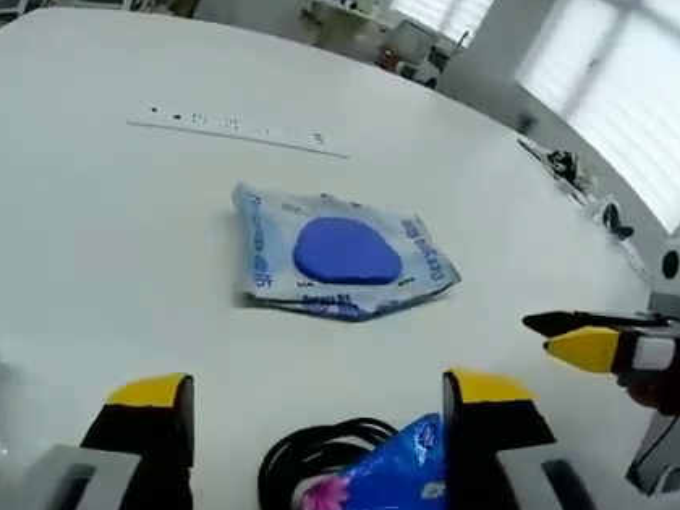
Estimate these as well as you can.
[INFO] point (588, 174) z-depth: 49.3 inches
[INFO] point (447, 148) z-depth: 26.6 inches
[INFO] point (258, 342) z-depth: 8.9 inches
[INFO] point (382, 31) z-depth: 107.3 inches
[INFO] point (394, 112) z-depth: 27.0 inches
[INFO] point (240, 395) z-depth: 7.7 inches
